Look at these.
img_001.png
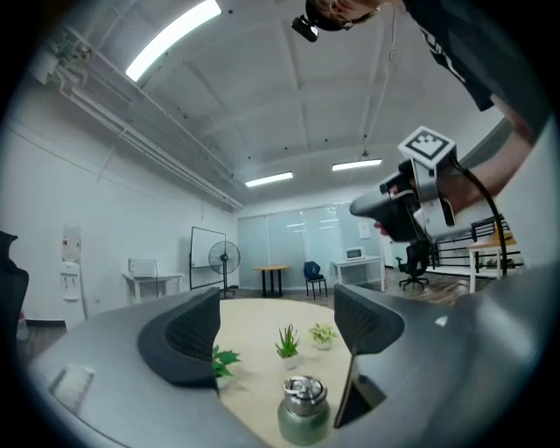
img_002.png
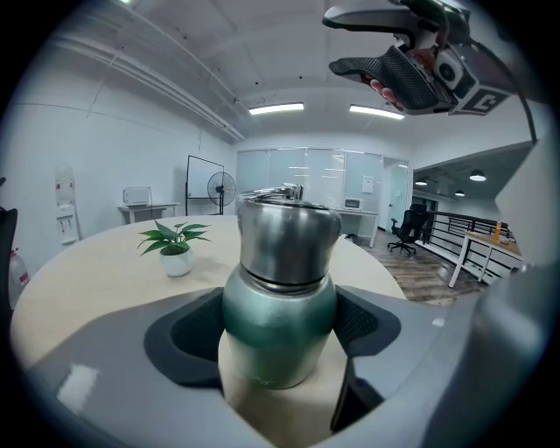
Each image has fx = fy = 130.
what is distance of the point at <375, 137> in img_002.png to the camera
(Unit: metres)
2.80 metres
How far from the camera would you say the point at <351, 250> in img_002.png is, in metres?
0.36 metres
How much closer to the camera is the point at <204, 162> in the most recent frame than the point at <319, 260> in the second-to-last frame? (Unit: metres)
0.90 metres
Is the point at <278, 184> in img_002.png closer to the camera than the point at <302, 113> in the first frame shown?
no
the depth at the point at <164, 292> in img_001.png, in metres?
1.78 metres
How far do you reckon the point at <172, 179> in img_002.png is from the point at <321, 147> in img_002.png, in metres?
3.63 metres
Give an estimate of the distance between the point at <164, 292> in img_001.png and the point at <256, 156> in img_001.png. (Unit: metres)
3.77 metres
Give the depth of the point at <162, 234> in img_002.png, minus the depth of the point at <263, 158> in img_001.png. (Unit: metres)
-3.18 metres
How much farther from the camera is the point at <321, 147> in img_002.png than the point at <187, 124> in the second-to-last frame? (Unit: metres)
1.17 metres
